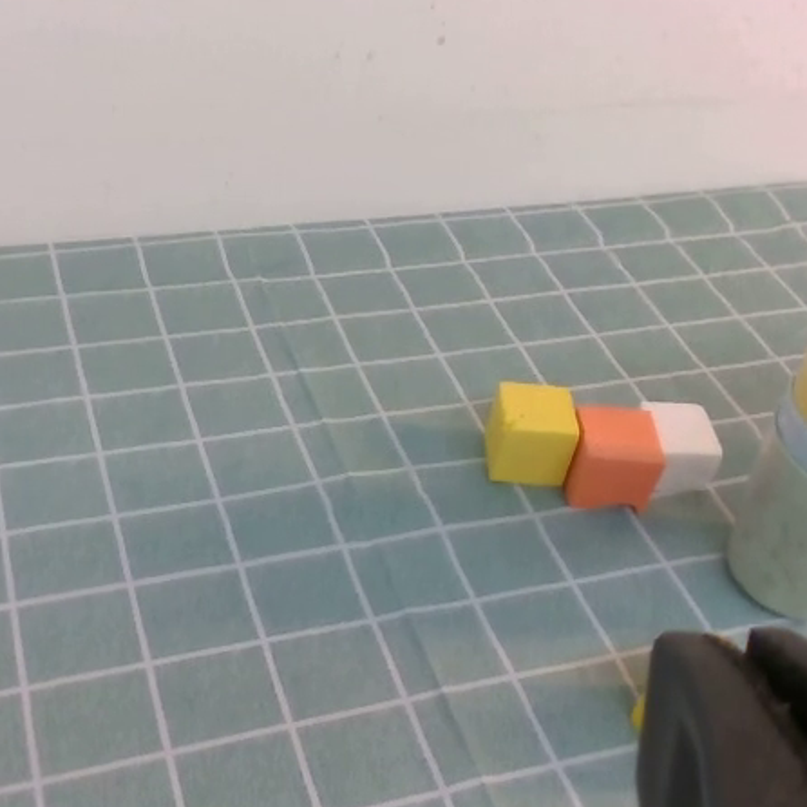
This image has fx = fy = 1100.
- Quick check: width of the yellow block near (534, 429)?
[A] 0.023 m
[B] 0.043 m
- B
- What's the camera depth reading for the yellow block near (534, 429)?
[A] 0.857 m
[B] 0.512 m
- B
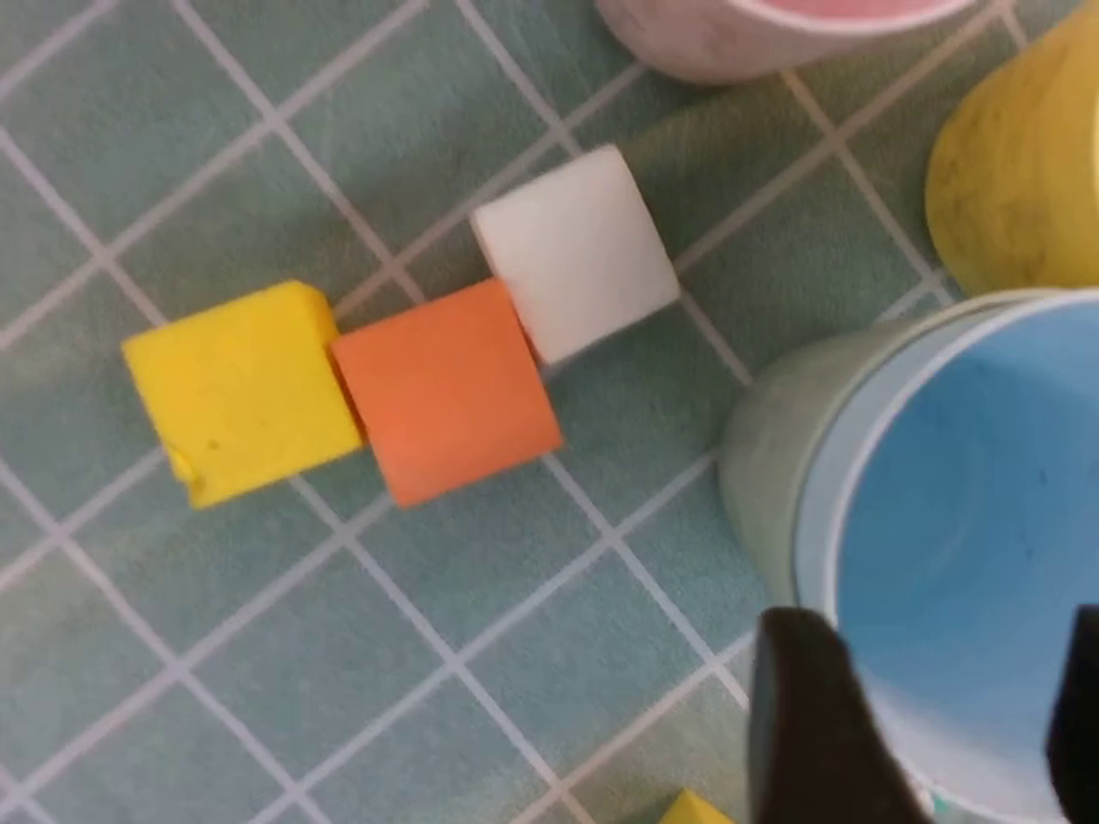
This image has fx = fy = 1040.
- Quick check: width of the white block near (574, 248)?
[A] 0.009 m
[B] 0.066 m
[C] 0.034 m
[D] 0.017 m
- C
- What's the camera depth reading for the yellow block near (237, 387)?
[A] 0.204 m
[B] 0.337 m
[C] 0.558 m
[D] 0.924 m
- A
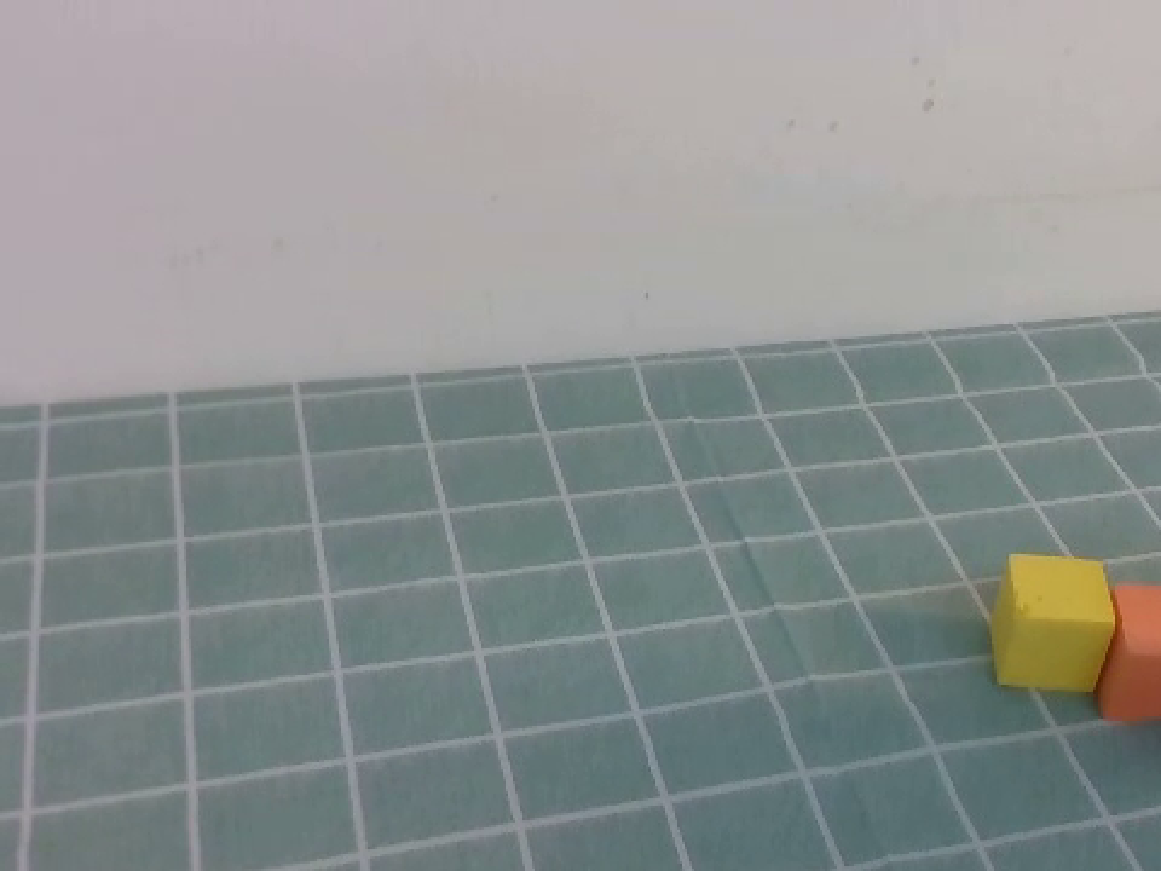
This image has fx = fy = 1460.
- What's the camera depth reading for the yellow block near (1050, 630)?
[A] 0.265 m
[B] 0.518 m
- B
